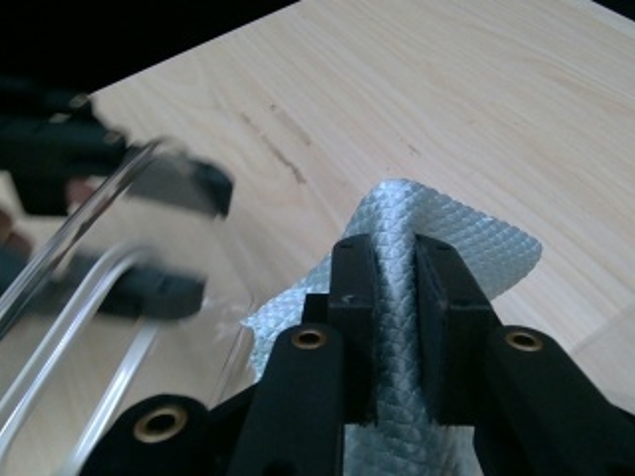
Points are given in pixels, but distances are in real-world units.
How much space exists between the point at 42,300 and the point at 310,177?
0.208 metres

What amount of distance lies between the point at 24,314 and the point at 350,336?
96 millimetres

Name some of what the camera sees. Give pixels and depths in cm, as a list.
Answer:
- pale blue-grey cloth (395, 250): 9.6 cm

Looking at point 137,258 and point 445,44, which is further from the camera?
point 445,44

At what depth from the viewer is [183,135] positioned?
34.7 centimetres

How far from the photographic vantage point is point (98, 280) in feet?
0.423

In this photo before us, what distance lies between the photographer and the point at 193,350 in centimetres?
25.1

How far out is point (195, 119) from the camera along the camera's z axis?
0.356 metres

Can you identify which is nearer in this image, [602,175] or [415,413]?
[415,413]

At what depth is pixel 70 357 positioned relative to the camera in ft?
0.841

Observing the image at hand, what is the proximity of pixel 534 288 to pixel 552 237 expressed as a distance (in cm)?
4.1

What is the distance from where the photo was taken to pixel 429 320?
0.258 ft

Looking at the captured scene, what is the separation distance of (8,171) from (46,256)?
2.61 inches

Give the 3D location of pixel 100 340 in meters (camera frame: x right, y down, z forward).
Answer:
(-0.127, 0.060, 0.260)

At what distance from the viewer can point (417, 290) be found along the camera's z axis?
91mm

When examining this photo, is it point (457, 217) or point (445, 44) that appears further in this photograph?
point (445, 44)

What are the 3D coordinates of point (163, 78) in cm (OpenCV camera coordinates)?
(-13.5, -14.1, 39.0)

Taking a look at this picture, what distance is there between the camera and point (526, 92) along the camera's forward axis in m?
0.337
